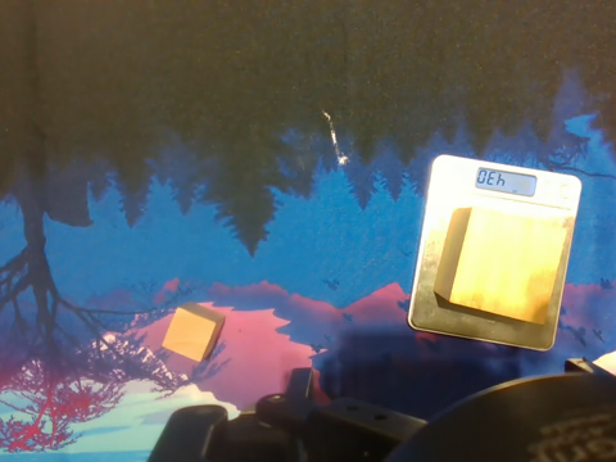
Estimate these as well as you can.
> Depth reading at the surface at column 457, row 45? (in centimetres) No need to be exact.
It's 42 cm away.
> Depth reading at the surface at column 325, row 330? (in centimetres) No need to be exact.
It's 43 cm away.
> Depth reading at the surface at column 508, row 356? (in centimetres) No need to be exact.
It's 42 cm away.
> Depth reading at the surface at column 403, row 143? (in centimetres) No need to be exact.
It's 42 cm away.
